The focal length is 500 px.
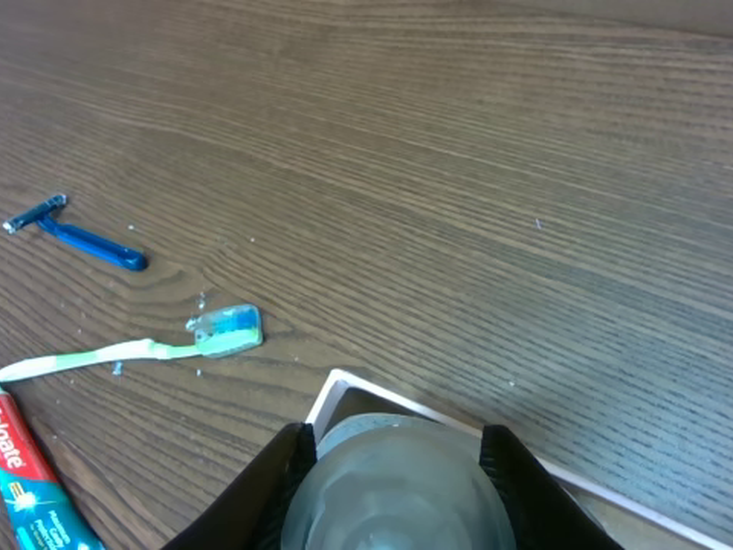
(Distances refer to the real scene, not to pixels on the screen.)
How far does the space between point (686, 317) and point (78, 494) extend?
33.4 cm

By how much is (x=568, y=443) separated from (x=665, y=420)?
0.140 feet

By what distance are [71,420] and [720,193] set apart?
0.385 m

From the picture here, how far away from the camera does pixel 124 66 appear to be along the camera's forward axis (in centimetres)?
43.1

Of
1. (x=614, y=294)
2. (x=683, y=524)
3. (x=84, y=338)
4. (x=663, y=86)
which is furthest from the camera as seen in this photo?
(x=84, y=338)

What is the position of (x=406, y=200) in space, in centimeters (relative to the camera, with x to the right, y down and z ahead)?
(2.5, -4.4, 29.4)

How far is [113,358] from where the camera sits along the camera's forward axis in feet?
1.023

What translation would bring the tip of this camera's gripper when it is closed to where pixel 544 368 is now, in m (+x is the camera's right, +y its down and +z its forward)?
(0.081, 0.011, 0.139)

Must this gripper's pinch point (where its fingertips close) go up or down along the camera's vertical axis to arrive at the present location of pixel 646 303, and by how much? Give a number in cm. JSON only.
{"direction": "up", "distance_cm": 2.1}

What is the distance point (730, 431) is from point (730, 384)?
2.0 centimetres

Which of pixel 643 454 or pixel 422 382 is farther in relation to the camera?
pixel 422 382

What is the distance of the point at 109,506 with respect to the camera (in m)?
0.278

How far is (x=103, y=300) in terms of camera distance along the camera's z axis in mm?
337

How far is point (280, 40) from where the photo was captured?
0.384 meters

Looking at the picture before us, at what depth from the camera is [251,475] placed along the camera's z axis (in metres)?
0.073

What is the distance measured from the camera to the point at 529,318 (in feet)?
0.806

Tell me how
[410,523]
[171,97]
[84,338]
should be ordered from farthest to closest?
[171,97] > [84,338] > [410,523]

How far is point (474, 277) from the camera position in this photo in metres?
0.263

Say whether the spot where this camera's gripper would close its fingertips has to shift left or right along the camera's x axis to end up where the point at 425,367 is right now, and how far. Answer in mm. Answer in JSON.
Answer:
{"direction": "right", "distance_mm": 25}

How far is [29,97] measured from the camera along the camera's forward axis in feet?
1.496

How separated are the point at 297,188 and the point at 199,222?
71 mm

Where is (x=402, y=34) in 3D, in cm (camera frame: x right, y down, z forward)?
(2.6, -17.0, 34.8)

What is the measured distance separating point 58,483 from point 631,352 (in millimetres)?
315

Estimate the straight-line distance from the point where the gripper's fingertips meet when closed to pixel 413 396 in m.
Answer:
0.158

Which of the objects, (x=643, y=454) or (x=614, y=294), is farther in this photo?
(x=614, y=294)

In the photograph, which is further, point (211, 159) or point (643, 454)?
point (211, 159)

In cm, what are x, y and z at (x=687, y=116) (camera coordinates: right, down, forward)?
(17.6, -8.7, 25.9)
